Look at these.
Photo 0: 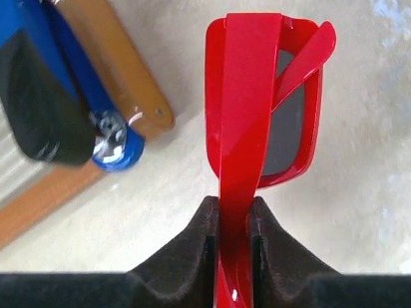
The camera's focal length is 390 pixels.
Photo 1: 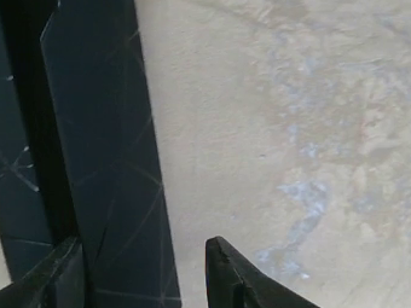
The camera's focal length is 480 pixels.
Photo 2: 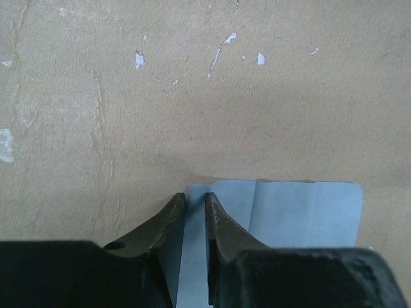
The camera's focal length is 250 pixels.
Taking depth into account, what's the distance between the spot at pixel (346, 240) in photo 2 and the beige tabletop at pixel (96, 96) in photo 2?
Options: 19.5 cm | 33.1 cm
19.5 cm
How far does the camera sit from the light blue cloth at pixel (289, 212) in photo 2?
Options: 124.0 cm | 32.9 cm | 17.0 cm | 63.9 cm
17.0 cm
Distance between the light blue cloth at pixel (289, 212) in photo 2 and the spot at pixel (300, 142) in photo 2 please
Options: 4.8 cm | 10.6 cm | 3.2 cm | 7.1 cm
4.8 cm
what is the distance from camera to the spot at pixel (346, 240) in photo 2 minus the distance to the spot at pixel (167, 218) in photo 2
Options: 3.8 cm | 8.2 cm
8.2 cm
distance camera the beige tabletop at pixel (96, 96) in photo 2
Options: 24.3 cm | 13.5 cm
13.5 cm
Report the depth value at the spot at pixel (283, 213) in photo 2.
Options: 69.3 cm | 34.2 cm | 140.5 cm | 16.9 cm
16.9 cm
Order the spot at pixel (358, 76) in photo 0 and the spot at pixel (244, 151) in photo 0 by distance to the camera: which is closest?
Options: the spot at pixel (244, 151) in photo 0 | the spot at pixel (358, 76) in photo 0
the spot at pixel (244, 151) in photo 0
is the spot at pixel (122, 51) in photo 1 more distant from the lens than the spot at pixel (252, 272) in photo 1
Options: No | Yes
Yes
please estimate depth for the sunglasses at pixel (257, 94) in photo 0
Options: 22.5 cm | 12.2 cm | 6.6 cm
12.2 cm
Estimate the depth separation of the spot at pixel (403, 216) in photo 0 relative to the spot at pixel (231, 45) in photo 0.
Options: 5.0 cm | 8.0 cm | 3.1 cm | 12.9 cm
8.0 cm
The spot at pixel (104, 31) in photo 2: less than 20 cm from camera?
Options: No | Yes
Yes
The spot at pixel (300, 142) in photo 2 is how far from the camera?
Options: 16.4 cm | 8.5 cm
16.4 cm
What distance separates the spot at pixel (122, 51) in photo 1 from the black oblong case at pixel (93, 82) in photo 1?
2.0 cm
